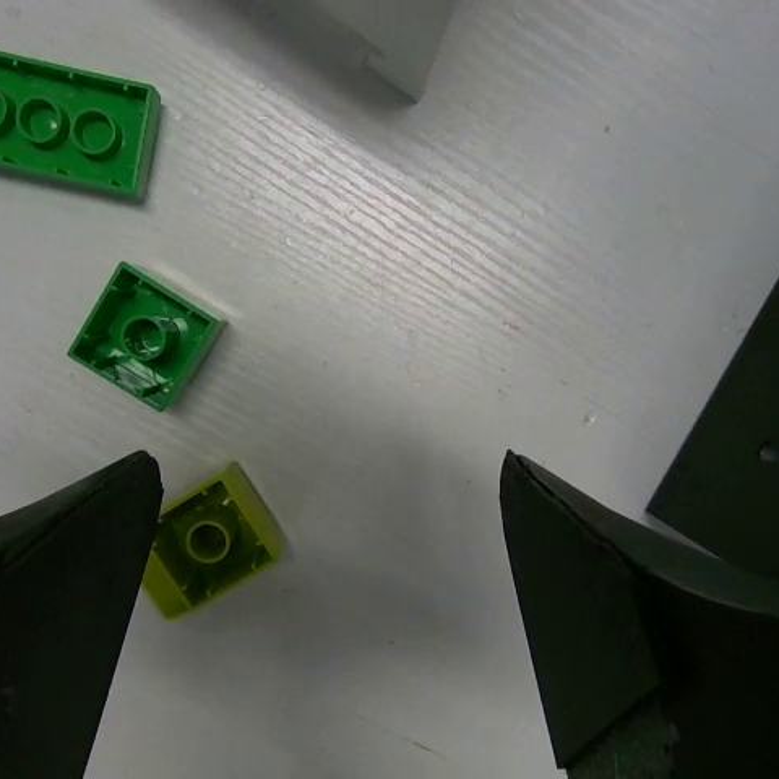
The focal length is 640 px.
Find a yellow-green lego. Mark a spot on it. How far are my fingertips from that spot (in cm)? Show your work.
Where the fingertips would meet: at (328, 470), depth ≈ 14.9 cm
Yellow-green lego: at (219, 536), depth ≈ 19.4 cm
Forward = object depth − fingertip depth = 19.4 − 14.9 = 4.5 cm
Right of the fingertips ≈ -3.5 cm
Down from the fingertips ≈ 2.5 cm
Straight-line distance = √(forward² + right² + down²) = √(4.5² + (-3.5)² + 2.5²) = 6.2 cm
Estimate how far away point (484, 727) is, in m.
0.223
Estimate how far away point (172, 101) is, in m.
0.195
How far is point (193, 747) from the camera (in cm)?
22.1
